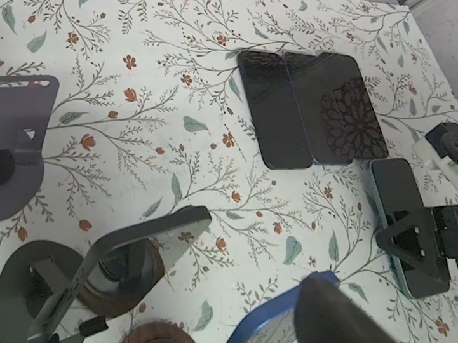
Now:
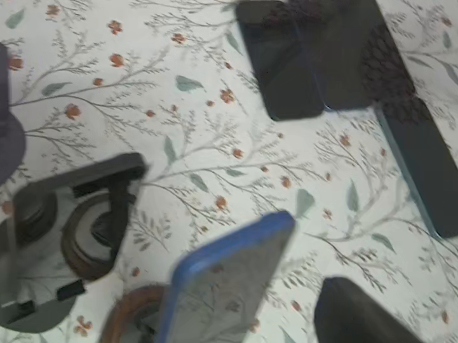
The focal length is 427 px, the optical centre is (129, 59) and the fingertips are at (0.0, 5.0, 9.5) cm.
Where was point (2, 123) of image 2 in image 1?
[31, 151]
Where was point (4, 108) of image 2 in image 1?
[37, 138]
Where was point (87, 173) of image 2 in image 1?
[161, 224]
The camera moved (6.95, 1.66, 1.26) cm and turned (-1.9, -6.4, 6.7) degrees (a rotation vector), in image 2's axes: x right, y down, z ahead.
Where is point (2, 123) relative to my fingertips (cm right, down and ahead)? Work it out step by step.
Same point in image 1: (31, 151)
Lens distortion: small
Corrected for the turn = (31, 151) rotated by (1.9, 6.4, -6.7) degrees = (91, 143)
Parallax in x = 91 - 2 = 89 px
Pixels from centre = 91 - 129 = -38 px
Depth = (focal length * move right - pixels from centre * move ahead) / parallax = (427 * 6.95 - (-38) * 1.26) / 89 = (2967.65 - (-47.88)) / 89 = 3015.53 / 89 = 33.9 cm
Right of the camera ~ -10.1 cm
Down from the camera ~ 4.7 cm
From the fingertips = (right, down, depth) - fingertips = (-10.1, 4.7, 33.9) - (0.0, 5.0, 9.5) = (-10.1, -0.3, 24.4) cm
Between the fingers? no
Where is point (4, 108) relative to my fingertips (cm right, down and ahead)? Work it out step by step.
Same point in image 1: (37, 138)
Lens distortion: small
Corrected for the turn = (37, 138) rotated by (1.9, 6.4, -6.7) degrees = (95, 129)
Parallax in x = 95 - 4 = 91 px
Pixels from centre = 95 - 129 = -34 px
Depth = (focal length * move right - pixels from centre * move ahead) / parallax = (427 * 6.95 - (-34) * 1.26) / 91 = (2967.65 - (-42.84)) / 91 = 3010.49 / 91 = 33.1 cm
Right of the camera ~ -9.7 cm
Down from the camera ~ 3.5 cm
From the fingertips = (right, down, depth) - fingertips = (-9.7, 3.5, 33.1) - (0.0, 5.0, 9.5) = (-9.7, -1.5, 23.6) cm
Between the fingers? no
